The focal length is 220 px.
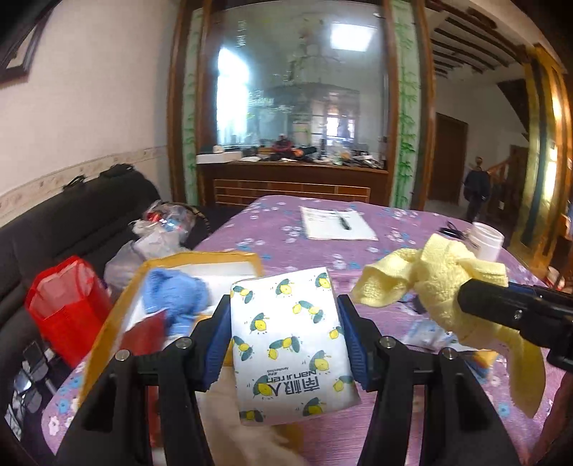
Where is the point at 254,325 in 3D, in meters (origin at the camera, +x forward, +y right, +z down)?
(0.097, -0.014, 0.039)

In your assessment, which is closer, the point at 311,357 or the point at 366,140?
the point at 311,357

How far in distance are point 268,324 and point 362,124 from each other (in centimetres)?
145.2

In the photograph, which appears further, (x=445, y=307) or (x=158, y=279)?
(x=158, y=279)

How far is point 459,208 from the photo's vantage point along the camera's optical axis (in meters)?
3.599

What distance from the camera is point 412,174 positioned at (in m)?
1.273

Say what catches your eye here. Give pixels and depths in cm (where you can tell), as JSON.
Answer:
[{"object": "purple flowered tablecloth", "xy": [394, 244]}, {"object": "open yellow cardboard box", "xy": [201, 260], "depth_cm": 32.1}, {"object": "white tissue pack", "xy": [290, 344], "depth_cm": 8.9}, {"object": "blue cloth", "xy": [176, 298], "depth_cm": 22.9}, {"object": "red container", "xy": [68, 305]}]

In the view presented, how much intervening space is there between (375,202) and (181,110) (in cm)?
151.7

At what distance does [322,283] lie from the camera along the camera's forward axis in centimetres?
10.7

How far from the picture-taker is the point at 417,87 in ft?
3.254

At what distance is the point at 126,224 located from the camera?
0.953m

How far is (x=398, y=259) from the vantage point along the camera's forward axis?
13.6 cm

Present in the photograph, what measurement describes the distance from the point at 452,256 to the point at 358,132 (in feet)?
4.547

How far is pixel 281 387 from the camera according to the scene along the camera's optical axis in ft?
0.258

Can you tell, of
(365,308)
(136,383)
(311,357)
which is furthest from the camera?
(365,308)

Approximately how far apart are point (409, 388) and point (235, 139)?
1.645 metres

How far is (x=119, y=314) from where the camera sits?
20.5cm

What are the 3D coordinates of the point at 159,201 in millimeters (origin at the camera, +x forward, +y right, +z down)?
(1112, -732, -232)
